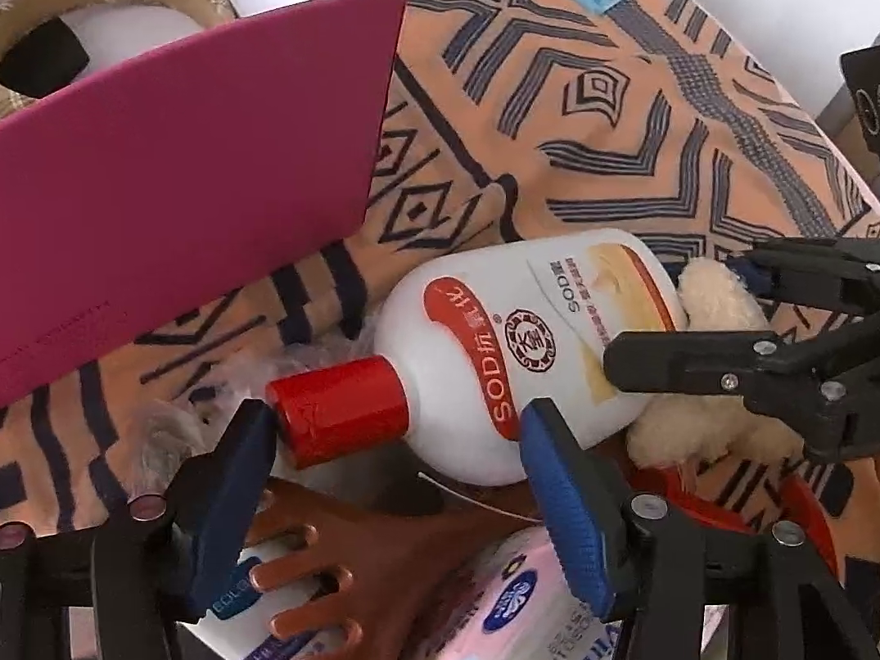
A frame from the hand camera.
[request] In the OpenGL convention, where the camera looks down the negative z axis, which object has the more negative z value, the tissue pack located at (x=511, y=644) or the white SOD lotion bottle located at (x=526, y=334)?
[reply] the white SOD lotion bottle
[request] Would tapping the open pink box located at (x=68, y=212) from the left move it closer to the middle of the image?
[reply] yes
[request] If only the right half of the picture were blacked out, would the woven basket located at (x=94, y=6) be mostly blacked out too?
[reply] no
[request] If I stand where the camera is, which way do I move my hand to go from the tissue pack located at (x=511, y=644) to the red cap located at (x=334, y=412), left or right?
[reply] left
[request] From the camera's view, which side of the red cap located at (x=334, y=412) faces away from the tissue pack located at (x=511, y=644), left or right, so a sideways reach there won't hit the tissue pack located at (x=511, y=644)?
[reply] left
